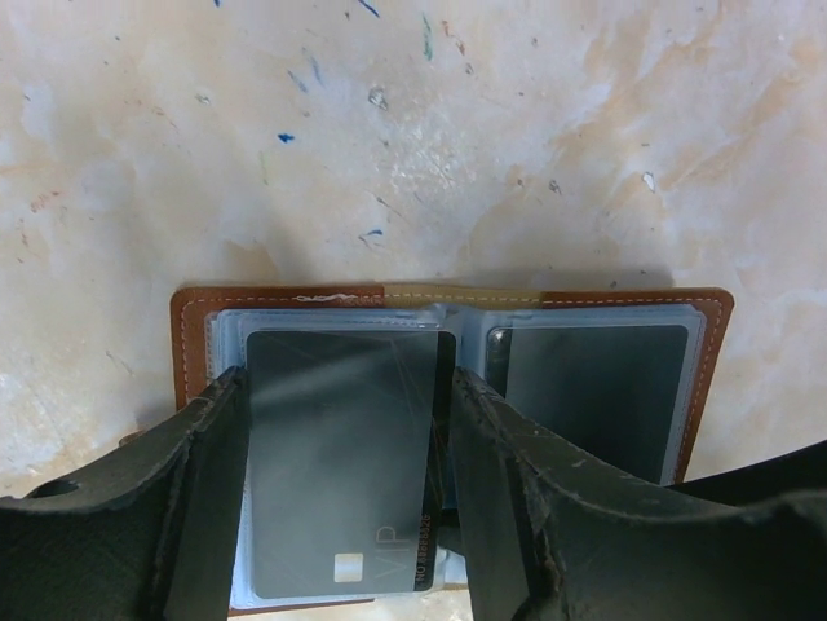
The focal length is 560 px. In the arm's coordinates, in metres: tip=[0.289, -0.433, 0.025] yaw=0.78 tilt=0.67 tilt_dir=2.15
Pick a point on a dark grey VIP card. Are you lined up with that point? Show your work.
Dark grey VIP card: at (348, 387)
Spot straight below the gripper: (351, 383)
Gap right in the picture: about -0.001 m
Gap up in the picture: about 0.000 m
Picture right, in the arm's axes = (cos(yaw), sin(yaw)) = (cos(0.78), sin(0.78)) = (0.711, 0.703)
Picture up, in the arm's axes = (-sin(yaw), cos(yaw)) = (-0.703, 0.711)
Move = gap right * picture right + gap up * picture up = -0.001 * (0.711, 0.703) + 0.000 * (-0.703, 0.711) = (-0.001, -0.001) m
Target = tip + move = (0.289, -0.433) + (-0.001, -0.001) = (0.288, -0.434) m
Distance to move = sqrt((-0.001)^2 + (-0.001)^2) = 0.001 m
Lined up (within 0.02 m)? 0.001 < 0.02, so yes
